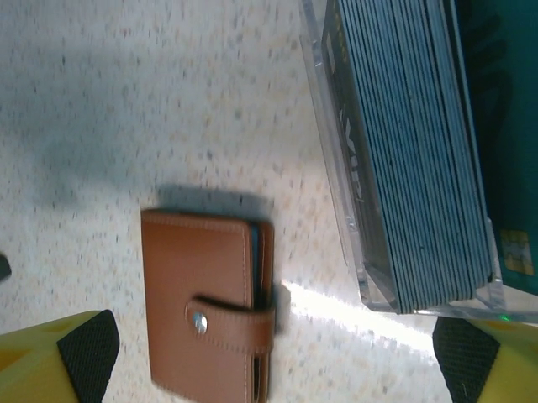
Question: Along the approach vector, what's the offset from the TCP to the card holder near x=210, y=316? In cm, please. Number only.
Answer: 5.1

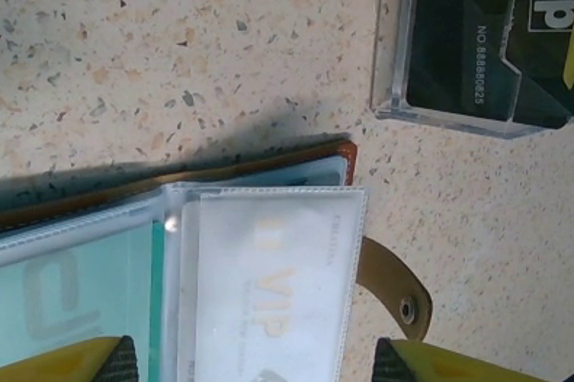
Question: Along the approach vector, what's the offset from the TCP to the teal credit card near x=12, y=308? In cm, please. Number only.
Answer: 3.5

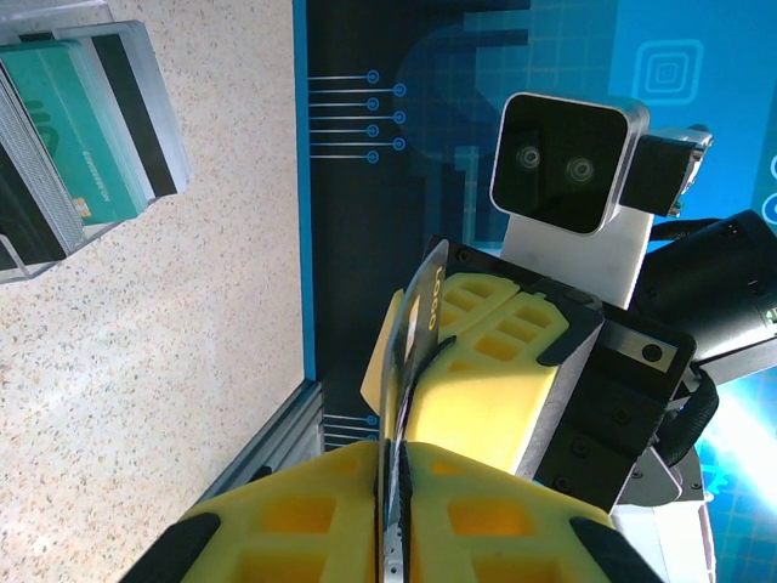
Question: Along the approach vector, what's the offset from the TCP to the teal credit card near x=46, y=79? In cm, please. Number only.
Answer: 16.2

